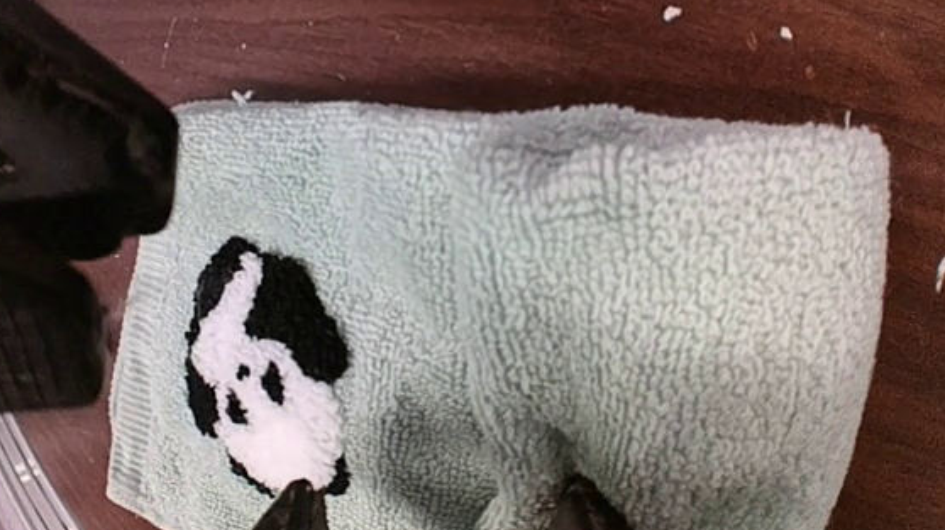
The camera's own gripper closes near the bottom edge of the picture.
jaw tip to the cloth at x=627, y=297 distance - 2.2 in
